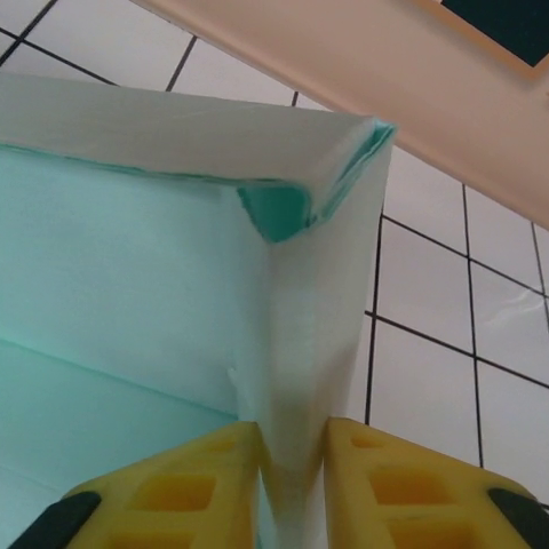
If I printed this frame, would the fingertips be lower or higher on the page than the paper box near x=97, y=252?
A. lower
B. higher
A
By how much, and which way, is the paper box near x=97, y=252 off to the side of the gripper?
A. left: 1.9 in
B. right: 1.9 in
A
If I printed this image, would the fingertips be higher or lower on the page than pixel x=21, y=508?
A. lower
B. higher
B
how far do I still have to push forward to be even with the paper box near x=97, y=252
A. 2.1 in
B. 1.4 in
B
